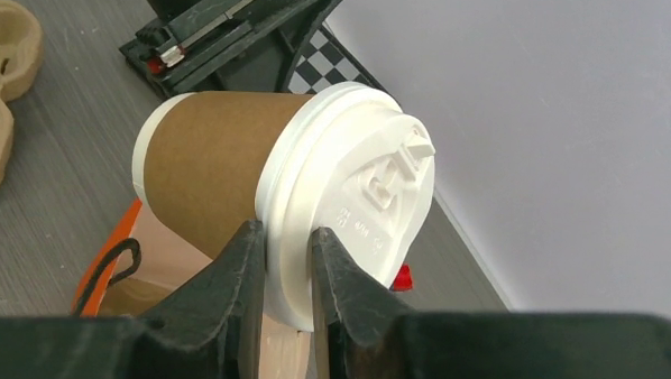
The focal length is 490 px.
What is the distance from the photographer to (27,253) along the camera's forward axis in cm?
45.0

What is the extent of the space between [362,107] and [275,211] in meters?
0.046

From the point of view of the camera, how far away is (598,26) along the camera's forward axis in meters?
0.592

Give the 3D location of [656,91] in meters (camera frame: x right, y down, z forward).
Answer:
(0.367, -0.113, 0.579)

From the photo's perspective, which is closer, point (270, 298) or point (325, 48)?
point (270, 298)

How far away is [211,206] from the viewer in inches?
6.33

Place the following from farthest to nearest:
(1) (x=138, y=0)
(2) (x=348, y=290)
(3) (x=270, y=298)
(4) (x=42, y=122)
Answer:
(1) (x=138, y=0) > (4) (x=42, y=122) > (3) (x=270, y=298) > (2) (x=348, y=290)

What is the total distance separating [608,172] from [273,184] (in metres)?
0.623

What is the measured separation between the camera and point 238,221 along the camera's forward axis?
15.2 cm

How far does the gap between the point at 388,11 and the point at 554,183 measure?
35.5cm

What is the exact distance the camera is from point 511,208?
0.750 metres

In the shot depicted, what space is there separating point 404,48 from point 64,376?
78.3 cm

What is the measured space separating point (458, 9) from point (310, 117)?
0.617 metres

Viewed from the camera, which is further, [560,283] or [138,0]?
[560,283]

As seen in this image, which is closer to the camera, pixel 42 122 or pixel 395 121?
pixel 395 121

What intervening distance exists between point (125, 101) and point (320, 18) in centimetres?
41.0

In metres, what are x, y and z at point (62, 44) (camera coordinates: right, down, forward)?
(-0.329, -0.175, 0.553)

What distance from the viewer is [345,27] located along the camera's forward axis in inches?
32.42

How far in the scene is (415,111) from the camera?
2.616ft

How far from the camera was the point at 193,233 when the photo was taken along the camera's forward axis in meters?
0.174

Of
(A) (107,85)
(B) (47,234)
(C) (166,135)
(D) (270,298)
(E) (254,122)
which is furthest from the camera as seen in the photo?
(A) (107,85)

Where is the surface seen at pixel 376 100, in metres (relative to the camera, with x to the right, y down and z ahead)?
(0.013, -0.030, 0.162)

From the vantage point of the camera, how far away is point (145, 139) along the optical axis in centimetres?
19.4
